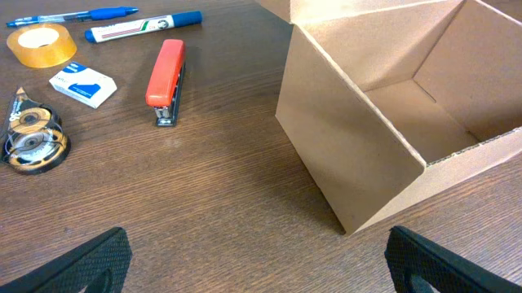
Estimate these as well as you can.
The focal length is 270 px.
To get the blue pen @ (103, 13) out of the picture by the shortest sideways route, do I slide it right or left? left
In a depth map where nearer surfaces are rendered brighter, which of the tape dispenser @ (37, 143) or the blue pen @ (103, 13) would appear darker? the blue pen
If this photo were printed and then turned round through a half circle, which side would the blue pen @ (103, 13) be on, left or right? right
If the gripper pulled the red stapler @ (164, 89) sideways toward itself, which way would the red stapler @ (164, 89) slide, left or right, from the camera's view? right
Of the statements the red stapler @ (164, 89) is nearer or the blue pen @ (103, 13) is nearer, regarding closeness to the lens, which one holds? the red stapler is nearer
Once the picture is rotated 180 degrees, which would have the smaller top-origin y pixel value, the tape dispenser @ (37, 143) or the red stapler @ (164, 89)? the tape dispenser
